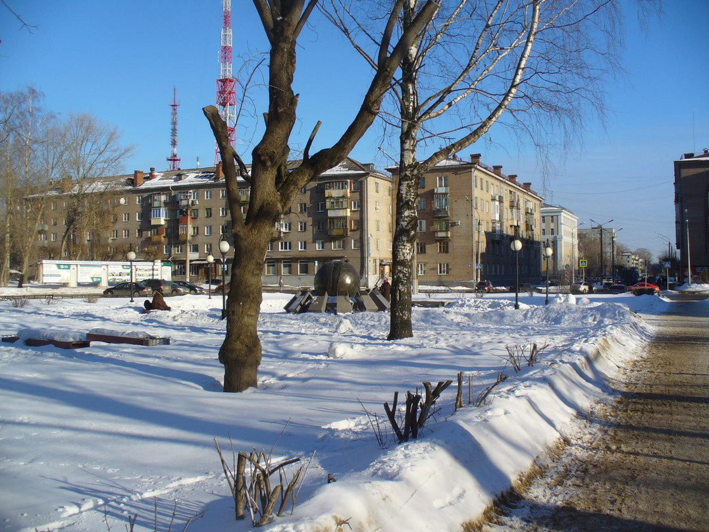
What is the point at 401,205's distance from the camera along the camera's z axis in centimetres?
1232

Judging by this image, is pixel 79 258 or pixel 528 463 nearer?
pixel 528 463

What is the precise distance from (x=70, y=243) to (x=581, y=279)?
67633 millimetres

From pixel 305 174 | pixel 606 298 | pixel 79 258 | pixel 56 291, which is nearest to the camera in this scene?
pixel 305 174

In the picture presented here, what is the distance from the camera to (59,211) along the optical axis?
57553 mm

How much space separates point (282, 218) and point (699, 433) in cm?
596

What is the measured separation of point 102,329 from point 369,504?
11.5m

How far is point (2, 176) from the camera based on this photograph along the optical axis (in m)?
42.2

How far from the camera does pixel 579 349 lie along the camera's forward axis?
34.0 ft

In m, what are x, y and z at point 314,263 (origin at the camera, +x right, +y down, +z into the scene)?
(-4.93, -0.36, 68.07)

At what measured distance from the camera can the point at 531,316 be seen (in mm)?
18402

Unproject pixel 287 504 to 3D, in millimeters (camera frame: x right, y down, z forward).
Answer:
(-404, 1436, 3332)

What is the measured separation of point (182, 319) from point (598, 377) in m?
15.4

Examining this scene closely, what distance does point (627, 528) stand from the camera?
12.2 feet

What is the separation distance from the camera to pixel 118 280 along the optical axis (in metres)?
50.5

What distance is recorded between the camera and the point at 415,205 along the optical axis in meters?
12.4

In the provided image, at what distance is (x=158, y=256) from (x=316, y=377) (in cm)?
7042

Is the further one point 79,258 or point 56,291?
point 79,258

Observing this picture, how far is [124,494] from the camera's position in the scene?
11.9 ft

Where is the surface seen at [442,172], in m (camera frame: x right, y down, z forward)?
(10.81, -11.49, 68.30)

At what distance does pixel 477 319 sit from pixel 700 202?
75855 millimetres

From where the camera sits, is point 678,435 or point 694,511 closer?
point 694,511

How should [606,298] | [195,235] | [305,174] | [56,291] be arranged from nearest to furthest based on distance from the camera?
[305,174]
[606,298]
[56,291]
[195,235]
